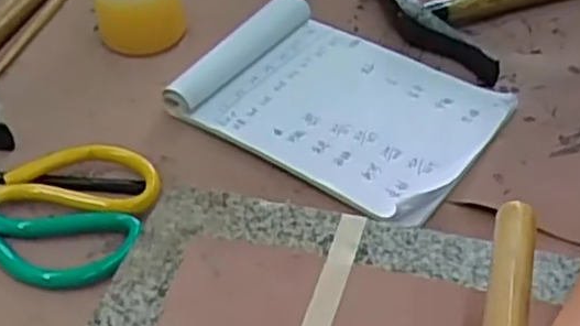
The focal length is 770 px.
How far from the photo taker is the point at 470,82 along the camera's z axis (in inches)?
21.60

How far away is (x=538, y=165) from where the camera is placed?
19.19 inches

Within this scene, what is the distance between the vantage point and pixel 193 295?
40.6 cm

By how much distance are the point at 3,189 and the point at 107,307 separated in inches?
5.11

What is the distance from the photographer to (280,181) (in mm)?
502

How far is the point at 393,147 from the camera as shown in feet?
1.65

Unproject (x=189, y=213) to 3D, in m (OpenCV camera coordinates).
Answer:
(-0.058, 0.030, 0.451)

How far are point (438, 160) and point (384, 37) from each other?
14.2 cm

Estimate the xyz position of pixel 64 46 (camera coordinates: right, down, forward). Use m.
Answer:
(-0.179, -0.092, 0.633)

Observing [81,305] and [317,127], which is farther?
[317,127]

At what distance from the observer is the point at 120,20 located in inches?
24.23

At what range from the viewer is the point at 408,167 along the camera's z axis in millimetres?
492

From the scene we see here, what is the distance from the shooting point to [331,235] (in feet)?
1.41

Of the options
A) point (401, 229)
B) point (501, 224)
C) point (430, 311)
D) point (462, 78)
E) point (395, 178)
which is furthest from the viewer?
point (462, 78)

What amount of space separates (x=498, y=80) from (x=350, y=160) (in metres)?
0.14

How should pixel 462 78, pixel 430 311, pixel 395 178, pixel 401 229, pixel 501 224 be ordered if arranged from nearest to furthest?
pixel 501 224, pixel 430 311, pixel 401 229, pixel 395 178, pixel 462 78

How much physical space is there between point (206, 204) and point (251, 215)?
2.9 cm

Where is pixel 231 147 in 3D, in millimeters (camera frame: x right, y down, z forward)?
(-39, -10, 523)

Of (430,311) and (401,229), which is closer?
(430,311)

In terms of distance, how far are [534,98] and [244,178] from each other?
209 millimetres

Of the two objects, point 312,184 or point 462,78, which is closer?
point 312,184

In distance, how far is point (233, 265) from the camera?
418 millimetres

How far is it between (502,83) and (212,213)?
0.24m
